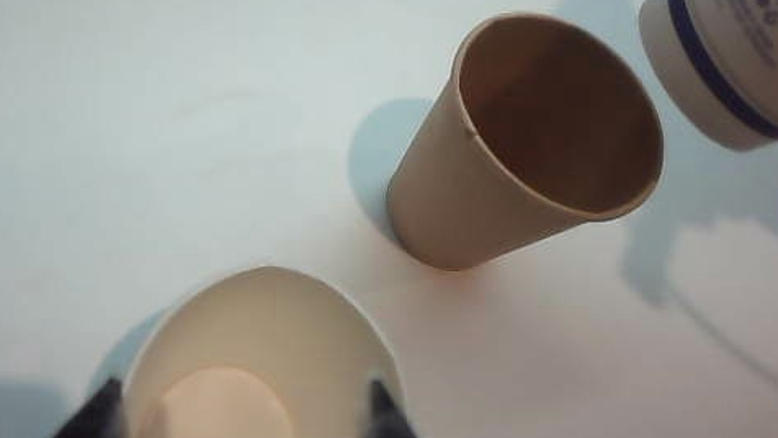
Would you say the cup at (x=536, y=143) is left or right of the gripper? right
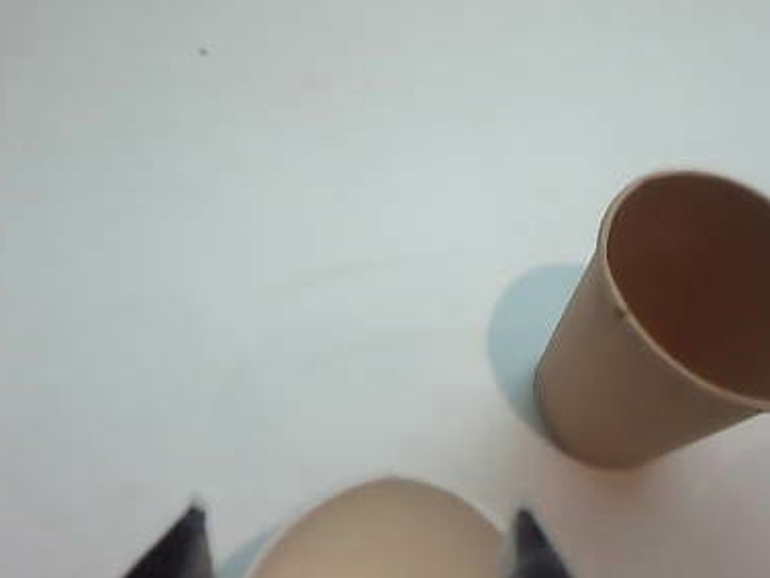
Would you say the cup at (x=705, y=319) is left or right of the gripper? right
